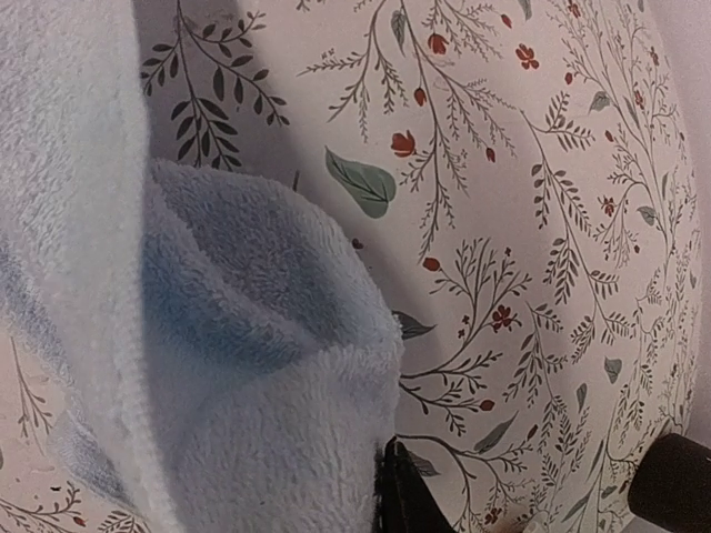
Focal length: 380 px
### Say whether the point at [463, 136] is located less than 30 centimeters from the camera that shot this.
Yes

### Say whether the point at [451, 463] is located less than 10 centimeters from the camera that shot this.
No

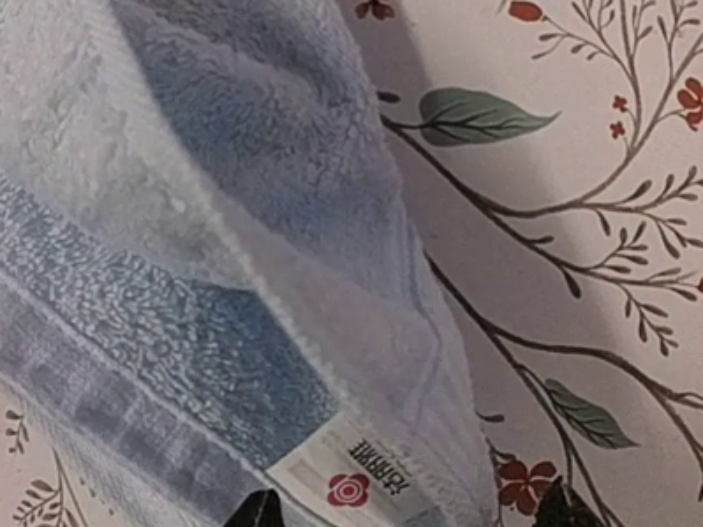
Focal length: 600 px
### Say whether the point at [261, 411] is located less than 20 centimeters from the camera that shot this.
Yes

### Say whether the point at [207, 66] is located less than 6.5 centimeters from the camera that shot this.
No

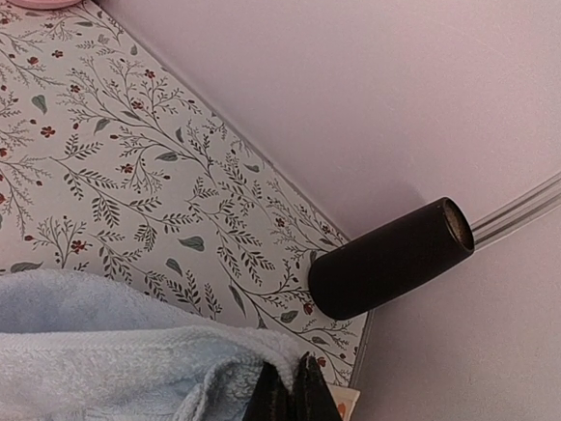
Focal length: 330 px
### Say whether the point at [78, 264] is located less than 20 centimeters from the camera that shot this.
No

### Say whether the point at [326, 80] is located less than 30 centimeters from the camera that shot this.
No

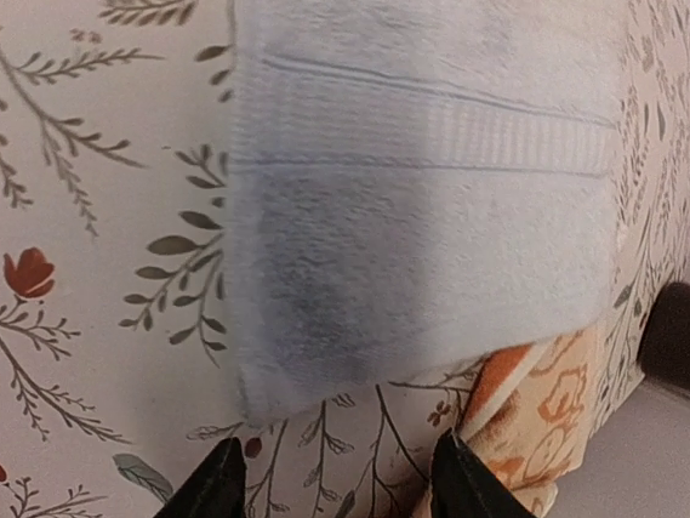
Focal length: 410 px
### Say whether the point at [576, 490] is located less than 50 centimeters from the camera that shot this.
Yes

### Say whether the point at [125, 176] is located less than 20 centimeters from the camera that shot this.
Yes

